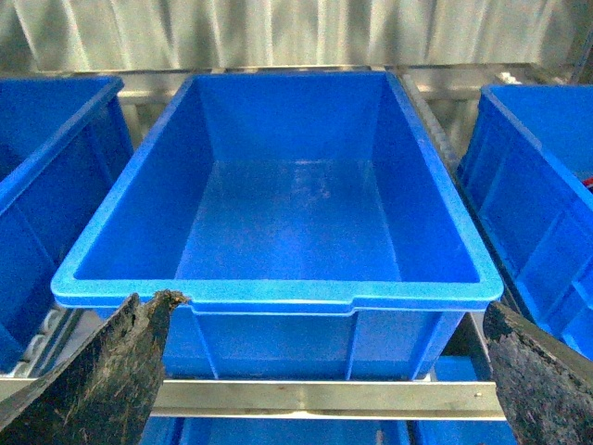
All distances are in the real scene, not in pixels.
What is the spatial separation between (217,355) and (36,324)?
0.27 meters

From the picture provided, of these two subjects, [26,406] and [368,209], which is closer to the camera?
[26,406]

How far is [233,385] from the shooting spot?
369mm

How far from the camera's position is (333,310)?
0.28 meters

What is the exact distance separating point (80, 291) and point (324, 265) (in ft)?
1.10

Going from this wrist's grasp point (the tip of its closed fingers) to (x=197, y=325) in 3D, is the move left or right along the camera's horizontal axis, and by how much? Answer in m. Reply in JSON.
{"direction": "left", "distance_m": 0.093}

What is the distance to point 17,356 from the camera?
1.405 ft

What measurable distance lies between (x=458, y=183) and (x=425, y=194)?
0.789ft

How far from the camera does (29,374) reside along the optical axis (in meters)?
0.41

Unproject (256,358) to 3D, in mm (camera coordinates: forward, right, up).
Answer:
(374, -41, -133)

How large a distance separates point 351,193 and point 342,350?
1.239 feet

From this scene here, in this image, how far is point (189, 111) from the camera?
2.116 feet

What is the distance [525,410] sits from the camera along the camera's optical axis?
0.08 m

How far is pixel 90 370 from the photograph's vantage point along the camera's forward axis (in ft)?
0.24

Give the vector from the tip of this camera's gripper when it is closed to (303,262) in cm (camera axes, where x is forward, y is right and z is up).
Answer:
(45.3, 0.2, -3.1)

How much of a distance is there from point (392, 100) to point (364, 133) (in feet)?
0.39

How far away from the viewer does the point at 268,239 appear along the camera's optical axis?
595 mm

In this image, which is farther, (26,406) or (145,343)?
(145,343)

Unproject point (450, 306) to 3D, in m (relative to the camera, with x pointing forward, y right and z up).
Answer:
(0.281, 0.117, -0.061)

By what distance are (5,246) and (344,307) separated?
391 millimetres

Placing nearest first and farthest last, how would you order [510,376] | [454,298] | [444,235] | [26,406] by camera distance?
[26,406], [510,376], [454,298], [444,235]

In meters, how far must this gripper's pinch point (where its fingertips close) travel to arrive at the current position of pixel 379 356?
0.30

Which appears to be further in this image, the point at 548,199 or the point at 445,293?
the point at 548,199

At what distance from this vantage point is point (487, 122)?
1.886 ft

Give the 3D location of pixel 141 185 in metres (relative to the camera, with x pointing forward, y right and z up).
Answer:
(0.436, -0.184, 0.049)

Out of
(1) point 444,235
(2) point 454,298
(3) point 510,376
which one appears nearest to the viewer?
(3) point 510,376

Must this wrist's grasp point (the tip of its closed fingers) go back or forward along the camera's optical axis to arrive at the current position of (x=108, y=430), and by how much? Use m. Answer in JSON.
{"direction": "back", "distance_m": 0.025}
